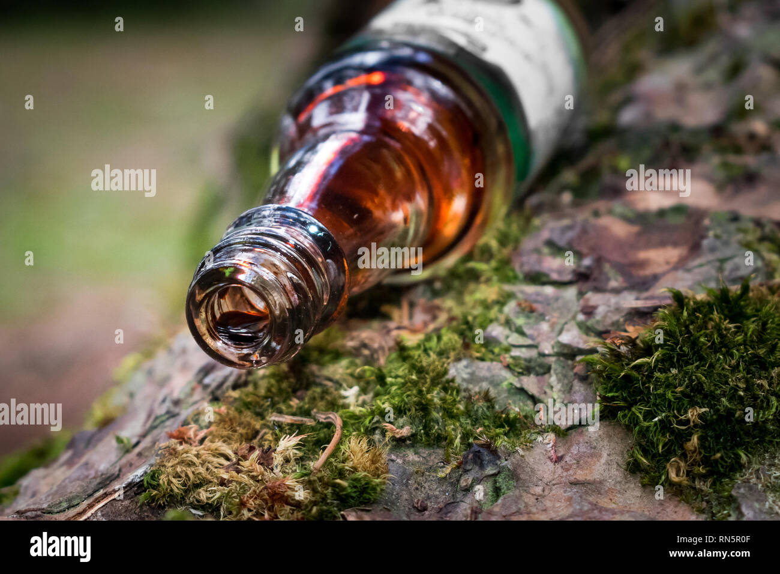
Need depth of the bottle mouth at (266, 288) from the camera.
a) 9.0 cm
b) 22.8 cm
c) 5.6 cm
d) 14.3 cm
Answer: d
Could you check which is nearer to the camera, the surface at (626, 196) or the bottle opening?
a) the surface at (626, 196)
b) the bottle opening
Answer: b
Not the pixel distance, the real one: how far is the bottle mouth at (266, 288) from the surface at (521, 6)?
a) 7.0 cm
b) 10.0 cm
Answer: b
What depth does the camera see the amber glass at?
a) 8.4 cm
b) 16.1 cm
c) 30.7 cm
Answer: b
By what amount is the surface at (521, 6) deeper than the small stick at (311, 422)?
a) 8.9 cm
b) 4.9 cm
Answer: b
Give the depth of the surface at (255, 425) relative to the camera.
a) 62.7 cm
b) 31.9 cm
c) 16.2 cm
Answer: c
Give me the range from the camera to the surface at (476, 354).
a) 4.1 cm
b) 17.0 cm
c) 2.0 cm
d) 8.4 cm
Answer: b
